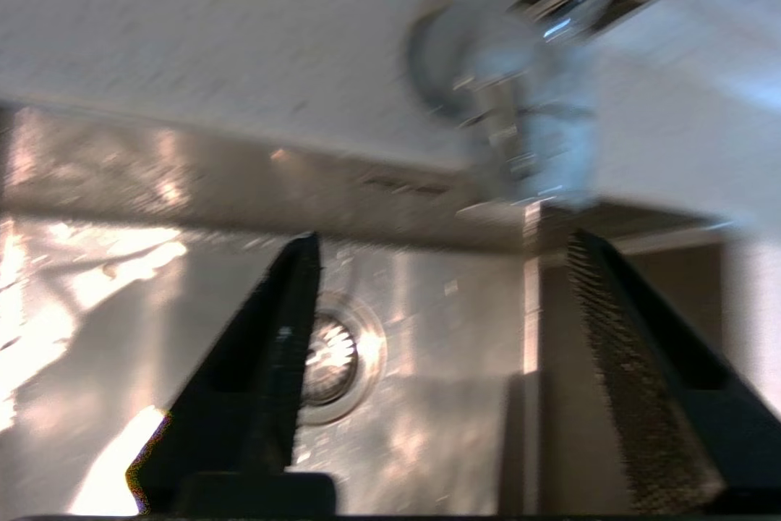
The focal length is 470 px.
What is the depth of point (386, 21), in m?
0.21
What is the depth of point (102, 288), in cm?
34.9
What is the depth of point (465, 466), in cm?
47.3
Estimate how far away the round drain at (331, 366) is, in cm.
41.5
